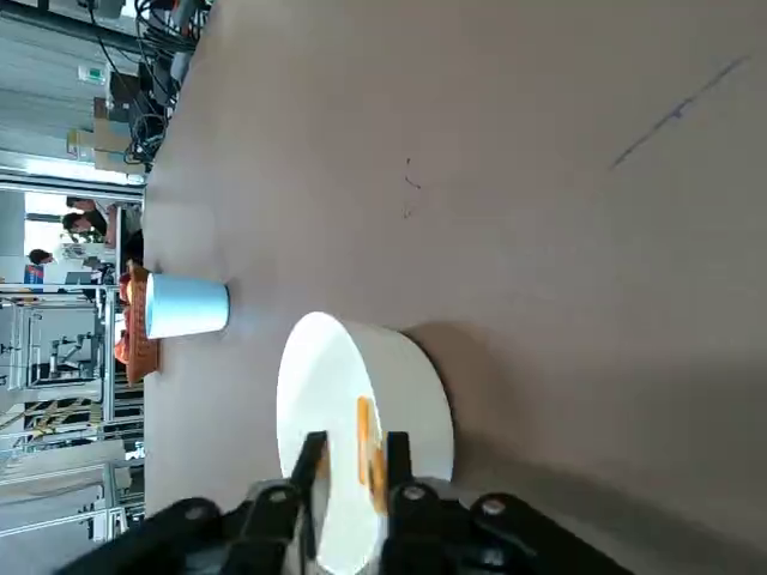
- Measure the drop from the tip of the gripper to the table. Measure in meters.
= 0.063
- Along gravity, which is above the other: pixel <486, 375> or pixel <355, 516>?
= pixel <355, 516>
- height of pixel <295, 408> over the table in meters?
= 0.042
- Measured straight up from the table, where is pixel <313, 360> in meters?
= 0.037
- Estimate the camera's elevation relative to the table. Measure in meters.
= 0.139
